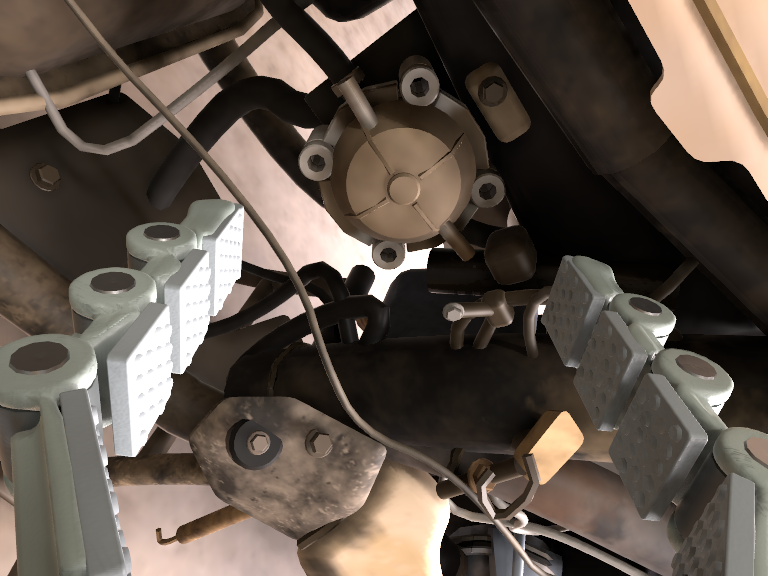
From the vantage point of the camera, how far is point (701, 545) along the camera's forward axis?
0.274 ft

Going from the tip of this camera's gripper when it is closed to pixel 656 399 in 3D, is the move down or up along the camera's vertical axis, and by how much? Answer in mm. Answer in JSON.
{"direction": "down", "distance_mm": 22}

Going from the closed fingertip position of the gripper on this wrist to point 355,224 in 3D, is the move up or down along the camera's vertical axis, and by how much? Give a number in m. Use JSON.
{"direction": "up", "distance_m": 0.024}

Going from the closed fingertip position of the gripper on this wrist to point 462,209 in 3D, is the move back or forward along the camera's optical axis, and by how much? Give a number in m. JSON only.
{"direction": "forward", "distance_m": 0.069}

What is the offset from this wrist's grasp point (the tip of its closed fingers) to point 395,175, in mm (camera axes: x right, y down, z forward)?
(0, -39, 49)

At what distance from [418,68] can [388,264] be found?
0.077 m

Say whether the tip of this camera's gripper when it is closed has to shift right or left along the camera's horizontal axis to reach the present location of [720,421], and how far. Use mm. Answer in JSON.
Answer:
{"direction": "right", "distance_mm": 57}

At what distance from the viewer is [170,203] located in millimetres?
356

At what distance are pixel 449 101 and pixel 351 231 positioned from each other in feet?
0.207

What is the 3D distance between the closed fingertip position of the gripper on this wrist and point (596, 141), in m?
0.084

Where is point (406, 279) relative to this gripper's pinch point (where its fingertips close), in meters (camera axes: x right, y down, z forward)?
(0.014, -0.006, 0.300)

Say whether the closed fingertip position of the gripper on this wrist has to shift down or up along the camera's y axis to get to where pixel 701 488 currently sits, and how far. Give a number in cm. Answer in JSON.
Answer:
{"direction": "down", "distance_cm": 3.6}

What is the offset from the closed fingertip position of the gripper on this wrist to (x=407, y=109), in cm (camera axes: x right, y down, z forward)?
(0.4, -6.3, 5.0)

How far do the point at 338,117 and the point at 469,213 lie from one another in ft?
0.207

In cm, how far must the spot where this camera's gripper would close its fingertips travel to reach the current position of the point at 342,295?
13.4

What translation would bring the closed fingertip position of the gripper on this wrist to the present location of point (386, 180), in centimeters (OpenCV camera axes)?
(-0.4, -3.7, 5.1)

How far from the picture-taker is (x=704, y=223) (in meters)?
0.185

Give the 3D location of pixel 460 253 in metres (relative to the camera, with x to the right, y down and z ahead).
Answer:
(0.030, -0.014, 0.221)

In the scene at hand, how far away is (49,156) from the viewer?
309mm

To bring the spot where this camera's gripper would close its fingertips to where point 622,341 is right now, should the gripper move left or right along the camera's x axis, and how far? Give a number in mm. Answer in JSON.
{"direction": "right", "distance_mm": 47}
